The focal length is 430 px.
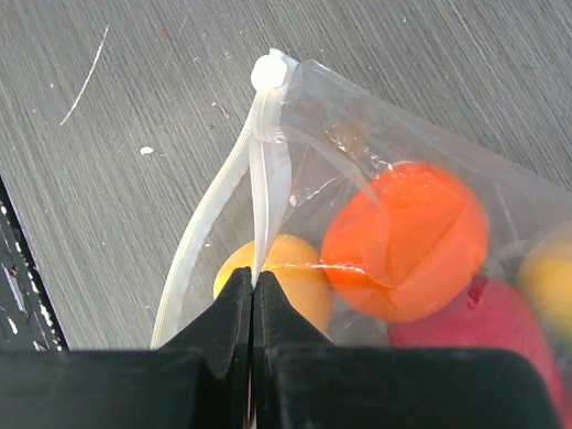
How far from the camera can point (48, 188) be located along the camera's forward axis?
0.31 metres

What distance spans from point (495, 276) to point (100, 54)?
0.30m

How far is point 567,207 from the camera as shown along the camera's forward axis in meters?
0.25

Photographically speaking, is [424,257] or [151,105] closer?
[424,257]

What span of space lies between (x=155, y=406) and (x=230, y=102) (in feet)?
0.90

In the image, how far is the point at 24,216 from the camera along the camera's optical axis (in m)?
0.31

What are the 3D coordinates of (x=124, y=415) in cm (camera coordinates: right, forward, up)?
(-1.2, 3.1, -1.5)

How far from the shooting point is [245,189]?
0.934 feet

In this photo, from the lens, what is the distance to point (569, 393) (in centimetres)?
24.6

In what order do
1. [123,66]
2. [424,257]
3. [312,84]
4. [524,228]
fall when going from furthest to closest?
[123,66] > [312,84] > [524,228] > [424,257]

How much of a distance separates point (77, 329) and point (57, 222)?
3.11 inches

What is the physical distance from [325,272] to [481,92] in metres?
0.15

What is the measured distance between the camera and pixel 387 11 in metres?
0.28

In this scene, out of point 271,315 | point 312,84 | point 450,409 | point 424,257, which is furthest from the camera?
point 312,84

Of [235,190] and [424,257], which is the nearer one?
[424,257]

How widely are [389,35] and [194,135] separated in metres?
0.14

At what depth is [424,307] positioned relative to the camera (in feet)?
0.68

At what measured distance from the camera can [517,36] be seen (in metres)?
0.26

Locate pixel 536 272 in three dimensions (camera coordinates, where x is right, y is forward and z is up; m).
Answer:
(0.140, 0.248, -0.032)

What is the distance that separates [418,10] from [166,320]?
0.839ft

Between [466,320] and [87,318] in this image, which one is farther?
[87,318]

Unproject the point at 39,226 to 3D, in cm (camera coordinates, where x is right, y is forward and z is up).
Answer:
(-18.3, 30.8, -0.8)

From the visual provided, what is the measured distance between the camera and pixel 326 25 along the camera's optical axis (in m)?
0.28
